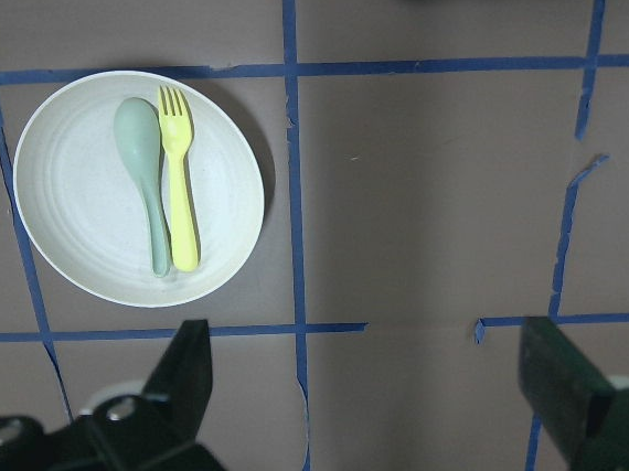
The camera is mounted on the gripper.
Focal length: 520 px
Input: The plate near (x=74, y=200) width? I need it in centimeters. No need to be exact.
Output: 20
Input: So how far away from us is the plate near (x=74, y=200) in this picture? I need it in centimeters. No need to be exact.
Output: 44
